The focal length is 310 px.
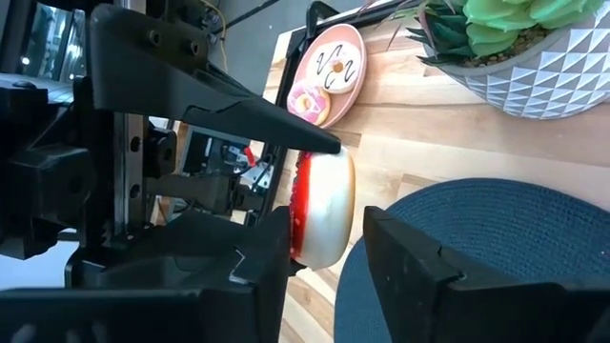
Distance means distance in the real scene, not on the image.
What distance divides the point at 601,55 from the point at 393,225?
23.9 cm

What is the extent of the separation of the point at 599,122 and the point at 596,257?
114 mm

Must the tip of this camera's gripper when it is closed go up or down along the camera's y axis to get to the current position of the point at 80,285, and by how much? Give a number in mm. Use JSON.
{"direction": "down", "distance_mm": 26}

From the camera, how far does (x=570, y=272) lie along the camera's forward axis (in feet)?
0.842

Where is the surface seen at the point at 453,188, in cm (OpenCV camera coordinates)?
(17.1, 2.1, 35.1)

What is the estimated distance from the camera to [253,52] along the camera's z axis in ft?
10.354

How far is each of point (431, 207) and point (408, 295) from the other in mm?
323

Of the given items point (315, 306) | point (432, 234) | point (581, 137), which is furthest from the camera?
point (315, 306)

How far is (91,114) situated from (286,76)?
60.8 centimetres

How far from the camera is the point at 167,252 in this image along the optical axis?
0.121m

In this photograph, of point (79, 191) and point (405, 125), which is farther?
point (405, 125)

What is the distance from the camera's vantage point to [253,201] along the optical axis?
0.645 metres

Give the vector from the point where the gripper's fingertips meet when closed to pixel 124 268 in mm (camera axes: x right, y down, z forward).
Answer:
(-75, 17, 2)

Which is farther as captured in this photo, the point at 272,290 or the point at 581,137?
the point at 581,137

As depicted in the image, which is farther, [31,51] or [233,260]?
[31,51]

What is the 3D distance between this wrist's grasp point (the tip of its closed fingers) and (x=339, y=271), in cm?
39.0

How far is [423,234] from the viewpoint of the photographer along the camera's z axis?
82 mm

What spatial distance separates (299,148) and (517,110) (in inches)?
10.55

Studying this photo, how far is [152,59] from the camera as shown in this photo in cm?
9.4

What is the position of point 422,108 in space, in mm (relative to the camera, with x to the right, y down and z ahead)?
(158, -82, 409)

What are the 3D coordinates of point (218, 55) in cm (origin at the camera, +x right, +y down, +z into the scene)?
(-109.0, -147.7, 399.3)

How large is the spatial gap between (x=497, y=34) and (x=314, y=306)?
44.9 cm

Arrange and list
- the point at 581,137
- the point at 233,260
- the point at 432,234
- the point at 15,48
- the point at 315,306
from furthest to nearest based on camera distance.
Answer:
1. the point at 15,48
2. the point at 315,306
3. the point at 432,234
4. the point at 581,137
5. the point at 233,260

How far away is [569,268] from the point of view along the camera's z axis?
0.845 ft

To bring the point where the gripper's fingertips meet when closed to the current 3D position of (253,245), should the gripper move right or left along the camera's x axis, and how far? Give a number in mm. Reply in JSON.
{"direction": "left", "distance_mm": 23}

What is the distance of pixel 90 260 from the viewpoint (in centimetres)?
11.6

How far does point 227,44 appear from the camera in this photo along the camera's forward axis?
12.658 feet
